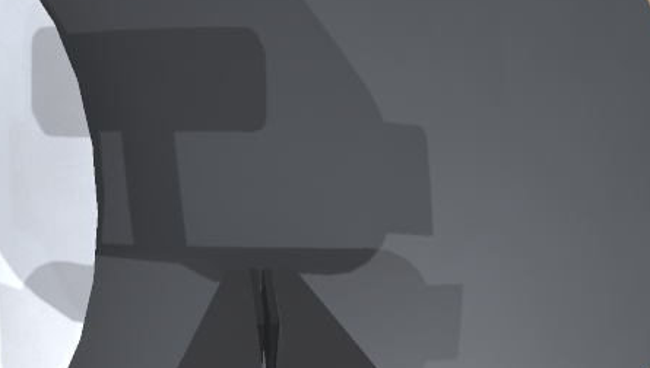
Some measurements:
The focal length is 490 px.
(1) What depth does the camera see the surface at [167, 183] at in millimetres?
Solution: 132 mm
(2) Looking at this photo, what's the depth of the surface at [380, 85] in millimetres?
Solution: 138 mm
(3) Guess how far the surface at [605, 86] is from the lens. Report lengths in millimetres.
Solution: 147 mm
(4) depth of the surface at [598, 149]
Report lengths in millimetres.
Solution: 147 mm
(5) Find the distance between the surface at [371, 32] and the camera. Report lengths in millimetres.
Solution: 137 mm
